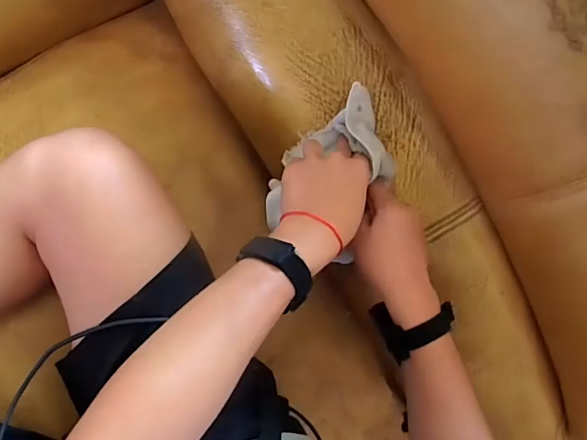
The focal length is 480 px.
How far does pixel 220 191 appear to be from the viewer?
629mm

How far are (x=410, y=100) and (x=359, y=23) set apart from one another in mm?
106

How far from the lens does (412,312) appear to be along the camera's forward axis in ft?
1.43

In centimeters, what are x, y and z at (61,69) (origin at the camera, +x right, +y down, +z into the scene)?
(-30.0, -20.9, 56.3)

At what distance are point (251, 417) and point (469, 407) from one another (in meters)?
0.23

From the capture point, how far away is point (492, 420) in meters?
0.61

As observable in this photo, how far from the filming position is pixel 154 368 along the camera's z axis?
31.3 centimetres

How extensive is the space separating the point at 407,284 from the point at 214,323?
0.19 meters

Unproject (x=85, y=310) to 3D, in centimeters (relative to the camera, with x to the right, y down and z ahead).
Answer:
(-20.4, 8.8, 43.4)

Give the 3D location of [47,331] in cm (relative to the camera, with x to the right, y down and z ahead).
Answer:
(-29.0, 13.0, 50.1)

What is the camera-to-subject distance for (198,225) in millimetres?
623

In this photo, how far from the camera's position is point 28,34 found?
1.678 ft

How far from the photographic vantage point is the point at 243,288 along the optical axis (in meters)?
0.36

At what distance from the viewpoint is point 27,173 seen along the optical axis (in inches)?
15.36

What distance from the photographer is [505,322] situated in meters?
0.57
